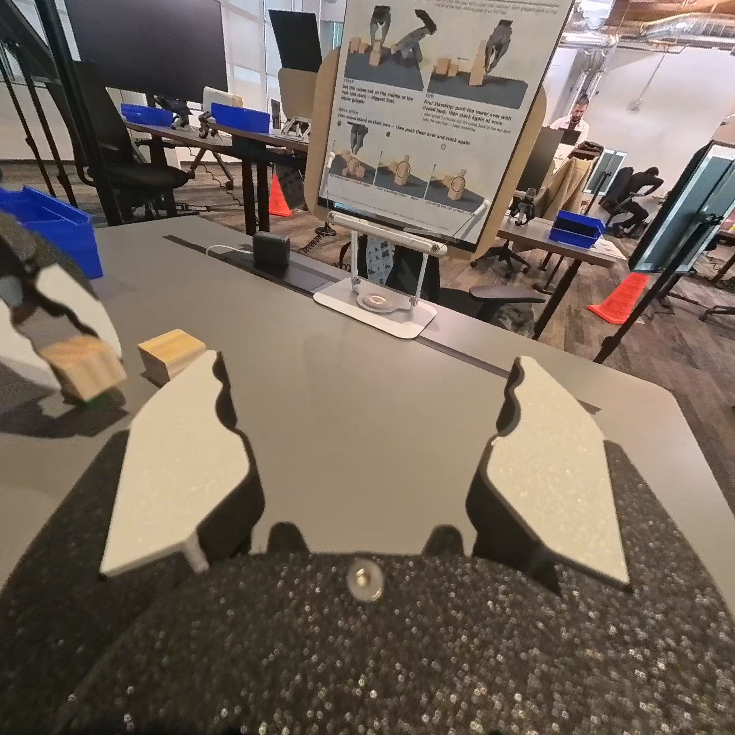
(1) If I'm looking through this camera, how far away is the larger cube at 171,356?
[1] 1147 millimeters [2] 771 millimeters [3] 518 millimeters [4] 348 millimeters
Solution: 4
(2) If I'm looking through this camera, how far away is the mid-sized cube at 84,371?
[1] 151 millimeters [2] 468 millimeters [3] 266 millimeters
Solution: 3
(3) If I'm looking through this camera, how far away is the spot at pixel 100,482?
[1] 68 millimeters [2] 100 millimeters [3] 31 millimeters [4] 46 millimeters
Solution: 1
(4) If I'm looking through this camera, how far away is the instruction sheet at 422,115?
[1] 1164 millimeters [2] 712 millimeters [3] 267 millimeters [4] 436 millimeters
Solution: 4
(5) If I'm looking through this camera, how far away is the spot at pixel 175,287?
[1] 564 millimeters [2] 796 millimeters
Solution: 1
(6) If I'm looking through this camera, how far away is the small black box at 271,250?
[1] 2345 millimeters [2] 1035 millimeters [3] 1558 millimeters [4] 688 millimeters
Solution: 4
